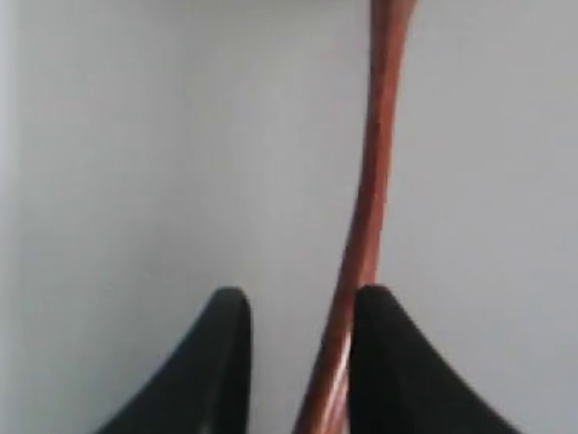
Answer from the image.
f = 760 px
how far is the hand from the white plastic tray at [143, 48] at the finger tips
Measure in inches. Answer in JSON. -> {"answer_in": 3.5}
